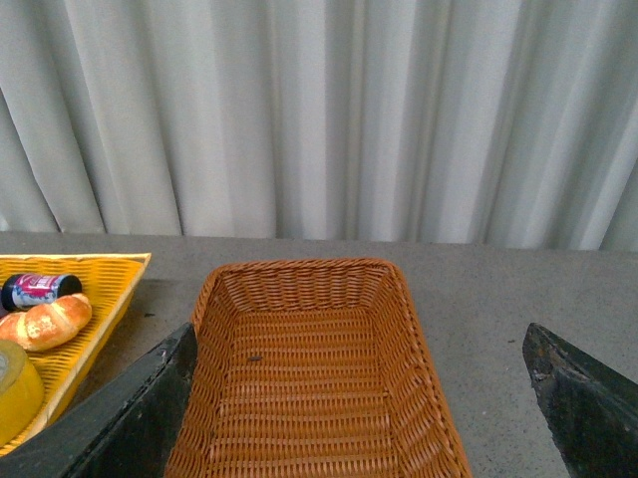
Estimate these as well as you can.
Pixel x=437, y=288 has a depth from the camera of 58.8 centimeters.
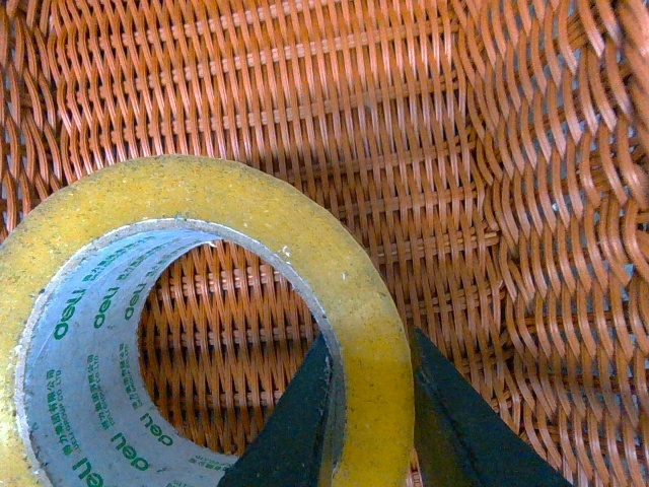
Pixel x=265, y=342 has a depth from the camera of 15.8 centimeters.
